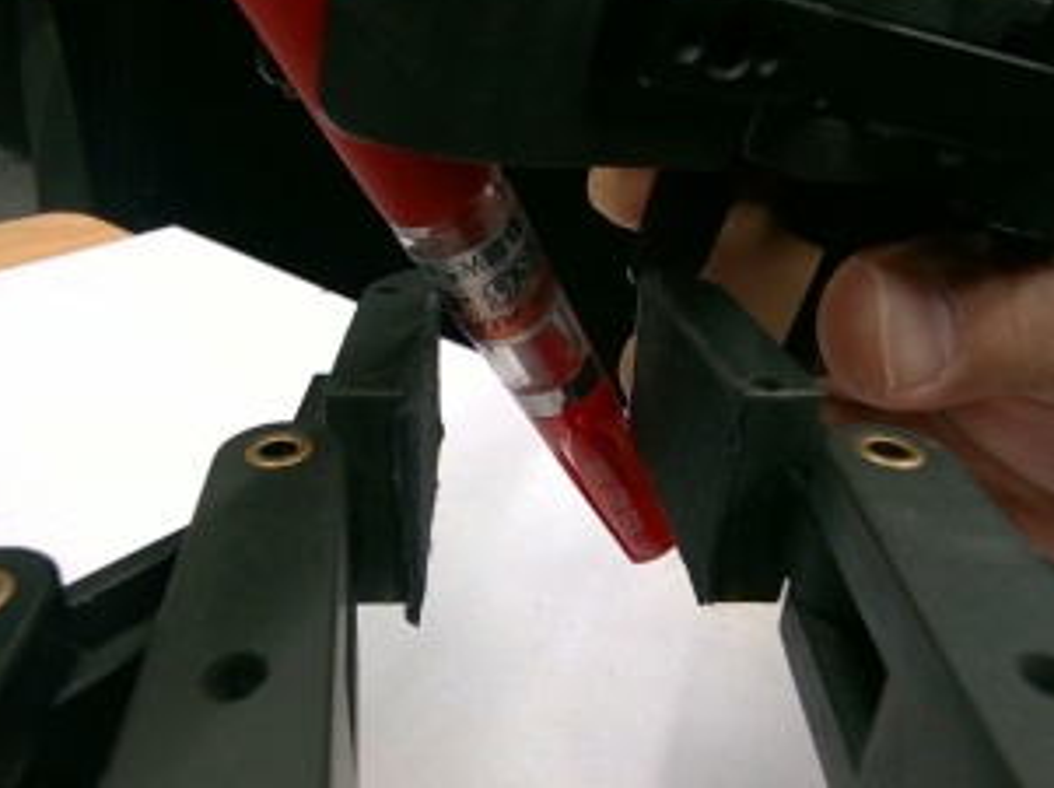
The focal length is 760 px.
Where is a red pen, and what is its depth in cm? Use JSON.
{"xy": [449, 208], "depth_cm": 7.5}
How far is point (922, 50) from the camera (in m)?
0.065
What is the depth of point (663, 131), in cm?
6.5
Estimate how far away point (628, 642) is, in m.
0.277
